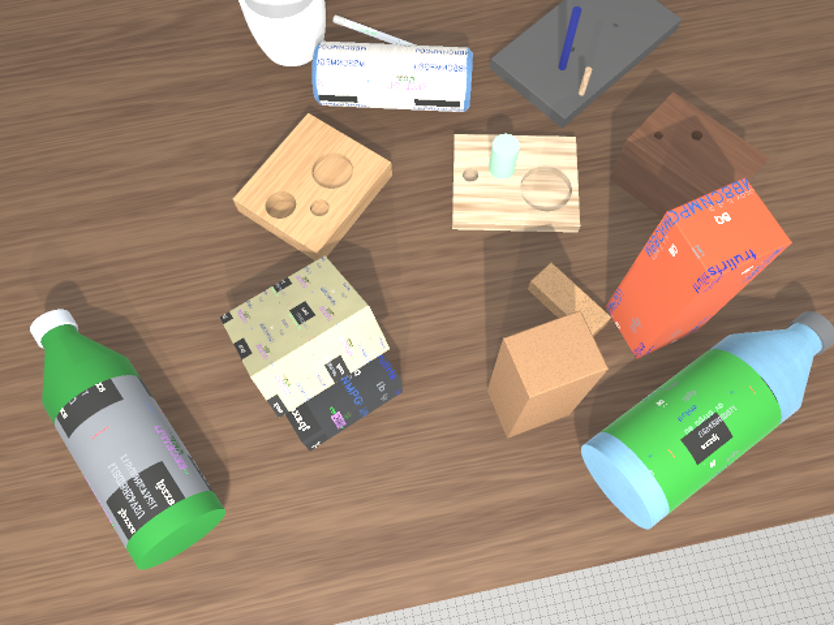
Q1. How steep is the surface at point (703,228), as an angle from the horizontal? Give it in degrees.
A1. Approx. 0°.

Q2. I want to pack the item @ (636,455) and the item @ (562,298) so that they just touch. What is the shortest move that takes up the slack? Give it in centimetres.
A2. Approx. 6 cm.

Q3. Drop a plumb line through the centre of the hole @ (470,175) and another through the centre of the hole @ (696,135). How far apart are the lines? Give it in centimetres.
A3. Approx. 17 cm.

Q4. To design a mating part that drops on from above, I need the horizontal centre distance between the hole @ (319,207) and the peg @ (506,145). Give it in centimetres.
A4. Approx. 16 cm.

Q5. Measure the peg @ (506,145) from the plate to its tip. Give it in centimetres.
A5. Approx. 3 cm.

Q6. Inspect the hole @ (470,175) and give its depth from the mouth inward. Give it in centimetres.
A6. Approx. 1 cm.

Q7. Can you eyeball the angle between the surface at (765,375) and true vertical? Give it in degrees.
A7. Approx. 88°.

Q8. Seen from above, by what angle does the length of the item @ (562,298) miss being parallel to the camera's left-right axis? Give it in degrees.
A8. Approx. 47°.

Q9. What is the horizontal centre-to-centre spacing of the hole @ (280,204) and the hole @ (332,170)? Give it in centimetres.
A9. Approx. 5 cm.

